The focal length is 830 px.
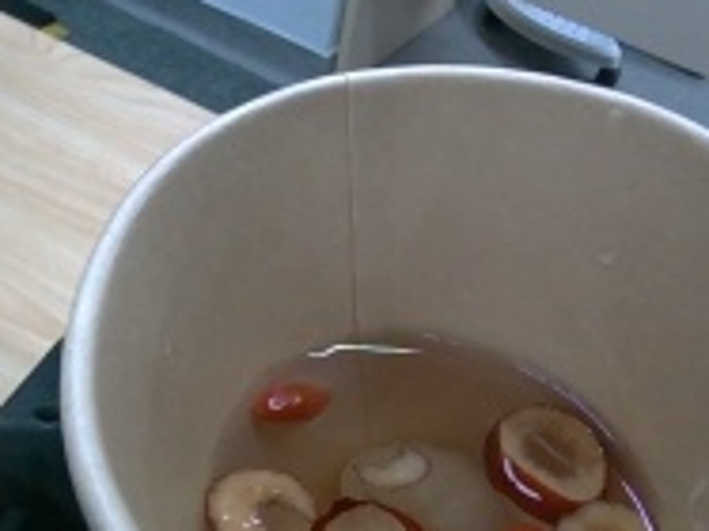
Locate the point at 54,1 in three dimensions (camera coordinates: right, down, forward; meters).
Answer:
(-0.648, -0.571, 1.797)

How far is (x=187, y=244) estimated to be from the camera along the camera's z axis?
89 mm

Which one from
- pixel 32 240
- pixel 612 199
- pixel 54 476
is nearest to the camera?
pixel 54 476

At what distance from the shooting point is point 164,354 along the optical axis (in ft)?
0.285

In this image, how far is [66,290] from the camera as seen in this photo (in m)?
0.373

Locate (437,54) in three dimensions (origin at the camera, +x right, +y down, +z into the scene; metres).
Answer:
(0.195, -0.490, 1.920)

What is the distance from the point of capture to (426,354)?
0.129 m

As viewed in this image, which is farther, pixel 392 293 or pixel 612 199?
pixel 392 293

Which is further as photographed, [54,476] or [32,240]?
[32,240]

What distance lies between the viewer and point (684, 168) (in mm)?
92

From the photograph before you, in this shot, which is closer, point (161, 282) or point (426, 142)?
point (161, 282)

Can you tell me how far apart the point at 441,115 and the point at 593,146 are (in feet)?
0.062

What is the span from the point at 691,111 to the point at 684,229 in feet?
6.544

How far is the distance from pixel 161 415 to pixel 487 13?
216.5 cm

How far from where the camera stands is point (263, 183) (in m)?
0.096

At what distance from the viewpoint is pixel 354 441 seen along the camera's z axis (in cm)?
11.3

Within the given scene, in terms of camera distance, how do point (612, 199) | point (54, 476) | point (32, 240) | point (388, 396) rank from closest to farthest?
1. point (54, 476)
2. point (612, 199)
3. point (388, 396)
4. point (32, 240)

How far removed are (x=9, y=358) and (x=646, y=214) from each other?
0.304 m

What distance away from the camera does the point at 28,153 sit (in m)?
0.441

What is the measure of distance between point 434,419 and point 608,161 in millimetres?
45

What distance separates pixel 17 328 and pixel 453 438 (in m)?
0.284

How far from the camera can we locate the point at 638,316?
4.17 inches

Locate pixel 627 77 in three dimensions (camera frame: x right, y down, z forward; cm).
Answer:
(66.1, -45.5, 198.2)
